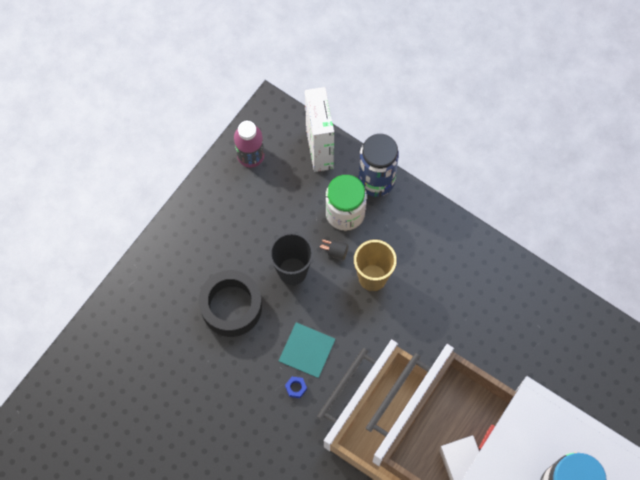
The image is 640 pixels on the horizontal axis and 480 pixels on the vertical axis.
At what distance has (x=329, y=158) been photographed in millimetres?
2132

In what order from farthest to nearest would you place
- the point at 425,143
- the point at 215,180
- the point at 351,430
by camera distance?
the point at 425,143, the point at 215,180, the point at 351,430

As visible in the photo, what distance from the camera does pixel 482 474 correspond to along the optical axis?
5.694 ft

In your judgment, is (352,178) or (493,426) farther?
(352,178)

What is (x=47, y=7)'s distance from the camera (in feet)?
10.180

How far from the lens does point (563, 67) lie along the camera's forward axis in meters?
3.042

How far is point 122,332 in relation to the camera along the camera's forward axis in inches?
81.95

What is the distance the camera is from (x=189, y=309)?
6.873 feet

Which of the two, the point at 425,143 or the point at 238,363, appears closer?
the point at 238,363

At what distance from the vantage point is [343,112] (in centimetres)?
300.2

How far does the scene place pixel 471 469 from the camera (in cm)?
173.8

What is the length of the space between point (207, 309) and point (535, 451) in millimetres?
621

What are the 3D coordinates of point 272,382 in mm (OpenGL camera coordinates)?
(-82, -246, -2052)

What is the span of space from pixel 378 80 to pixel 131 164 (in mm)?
660

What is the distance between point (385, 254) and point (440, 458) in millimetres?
394

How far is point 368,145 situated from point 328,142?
7.3 cm

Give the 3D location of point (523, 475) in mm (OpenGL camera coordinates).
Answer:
(297, -344, -1735)
